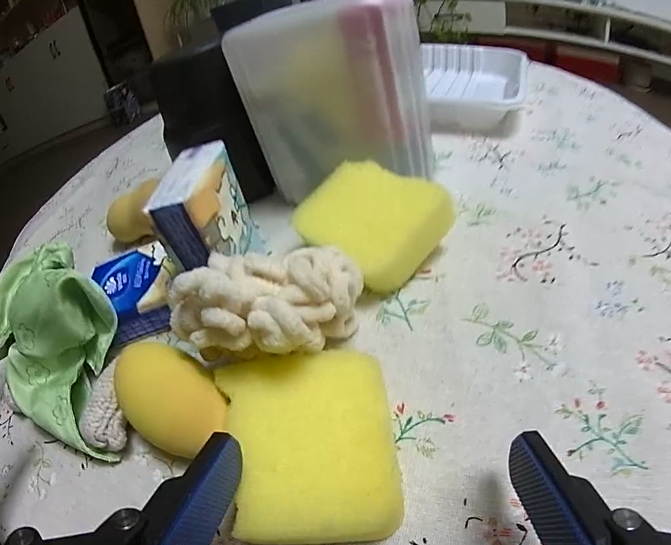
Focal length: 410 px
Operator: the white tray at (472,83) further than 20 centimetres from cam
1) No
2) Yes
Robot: 2) Yes
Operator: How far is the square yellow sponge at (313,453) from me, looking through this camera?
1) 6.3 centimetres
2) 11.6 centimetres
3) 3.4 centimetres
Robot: 2) 11.6 centimetres
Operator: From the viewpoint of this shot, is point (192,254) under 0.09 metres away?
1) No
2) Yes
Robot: 1) No
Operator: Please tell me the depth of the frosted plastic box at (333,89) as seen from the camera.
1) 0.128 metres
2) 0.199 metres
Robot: 2) 0.199 metres
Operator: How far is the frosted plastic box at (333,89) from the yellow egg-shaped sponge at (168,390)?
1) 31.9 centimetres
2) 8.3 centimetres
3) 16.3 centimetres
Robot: 3) 16.3 centimetres
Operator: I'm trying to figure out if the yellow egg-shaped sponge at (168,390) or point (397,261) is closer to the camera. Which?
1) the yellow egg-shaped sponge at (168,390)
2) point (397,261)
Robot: 1) the yellow egg-shaped sponge at (168,390)
